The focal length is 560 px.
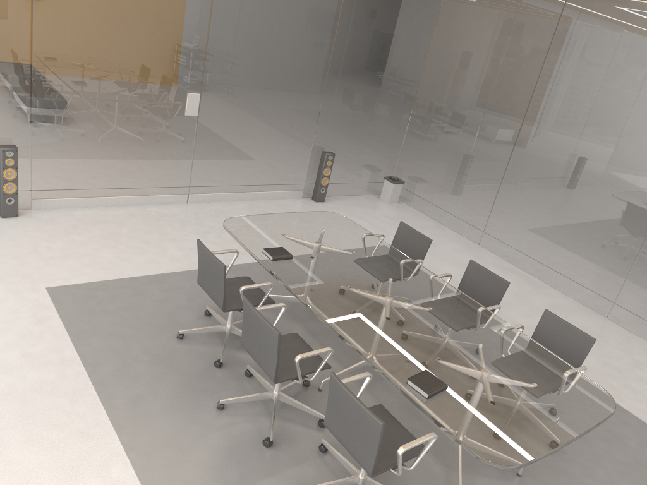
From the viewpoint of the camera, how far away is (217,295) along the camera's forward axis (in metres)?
4.01

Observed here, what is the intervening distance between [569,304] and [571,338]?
2.55m

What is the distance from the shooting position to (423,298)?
418 cm

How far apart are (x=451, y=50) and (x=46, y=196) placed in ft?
17.9

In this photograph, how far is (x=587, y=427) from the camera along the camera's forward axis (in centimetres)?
315

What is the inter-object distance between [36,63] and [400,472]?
15.6 ft

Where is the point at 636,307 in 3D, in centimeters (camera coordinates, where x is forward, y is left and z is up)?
(607, -339, -70)

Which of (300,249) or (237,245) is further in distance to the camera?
(237,245)

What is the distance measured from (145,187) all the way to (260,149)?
59.3 inches

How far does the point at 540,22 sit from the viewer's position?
666cm

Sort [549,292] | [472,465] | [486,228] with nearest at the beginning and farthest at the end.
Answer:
1. [472,465]
2. [549,292]
3. [486,228]

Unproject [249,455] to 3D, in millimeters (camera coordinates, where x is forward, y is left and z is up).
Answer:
(3385, 449, -1288)

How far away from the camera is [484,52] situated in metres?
7.30

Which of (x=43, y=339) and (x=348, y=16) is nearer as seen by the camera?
(x=43, y=339)

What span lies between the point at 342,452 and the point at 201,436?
888 mm

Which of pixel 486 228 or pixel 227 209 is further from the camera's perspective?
pixel 486 228

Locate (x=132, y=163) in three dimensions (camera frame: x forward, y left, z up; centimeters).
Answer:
(616, 210, 86)

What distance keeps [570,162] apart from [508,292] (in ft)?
5.51

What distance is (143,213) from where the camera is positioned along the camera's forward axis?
6.24 metres

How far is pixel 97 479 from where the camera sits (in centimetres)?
302

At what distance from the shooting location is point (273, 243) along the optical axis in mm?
4498

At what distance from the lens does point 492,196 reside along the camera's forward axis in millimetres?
7386

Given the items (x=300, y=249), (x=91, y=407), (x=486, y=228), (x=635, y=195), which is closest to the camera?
(x=91, y=407)
